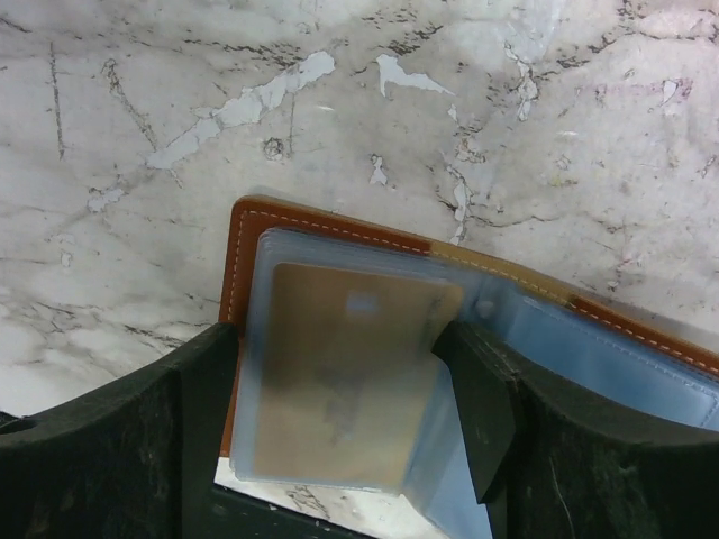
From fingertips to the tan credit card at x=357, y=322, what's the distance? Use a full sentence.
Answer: The gap from the gripper tips to the tan credit card at x=357, y=322 is around 0.006 m.
